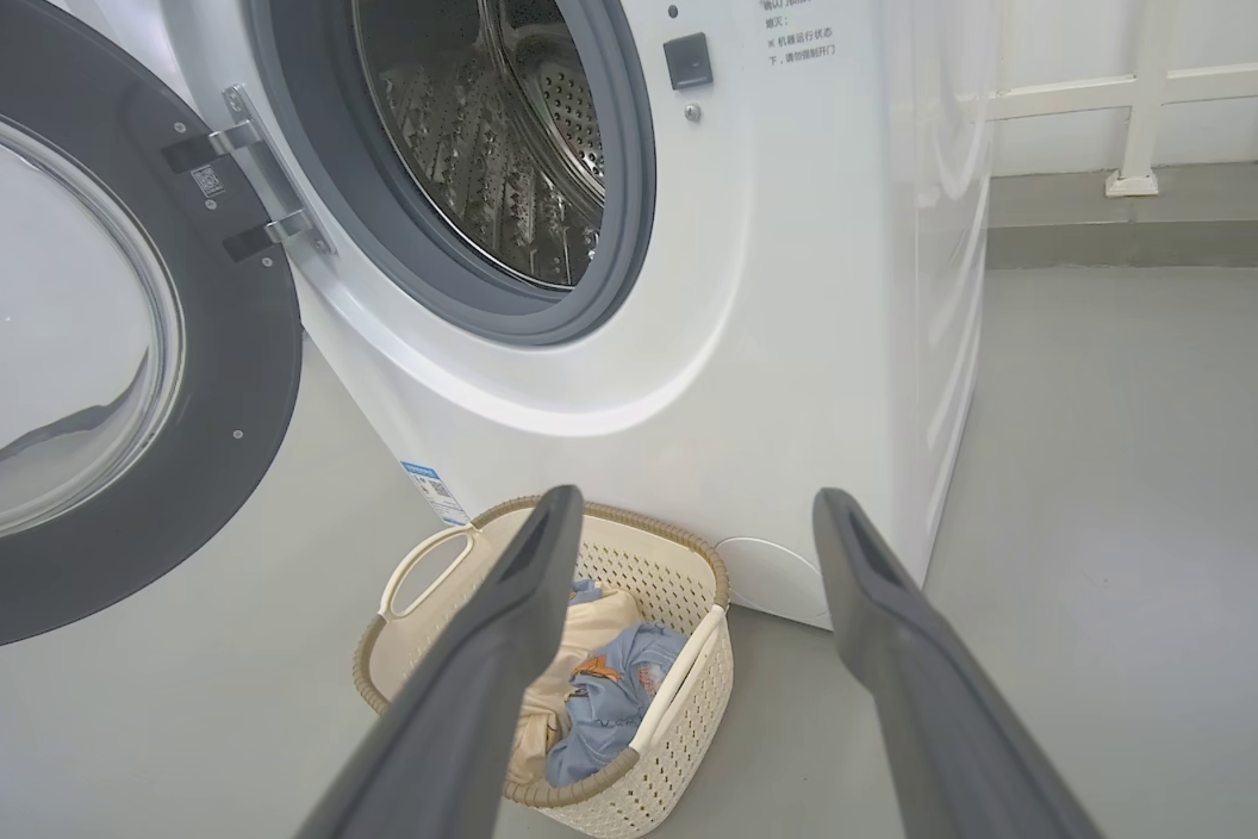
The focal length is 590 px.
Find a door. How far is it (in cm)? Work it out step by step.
Pixel: (241, 374)
Opposite edges: (110, 42), (110, 606)
Apparent span = 606 - 42 = 564 px
True span ~ 44.9 cm
Depth = focal length * true span / apparent span = 590 * 44.9 / 564 = 47.0 cm
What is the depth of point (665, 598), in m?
0.58
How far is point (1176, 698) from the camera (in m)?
0.44
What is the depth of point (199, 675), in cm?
73.3
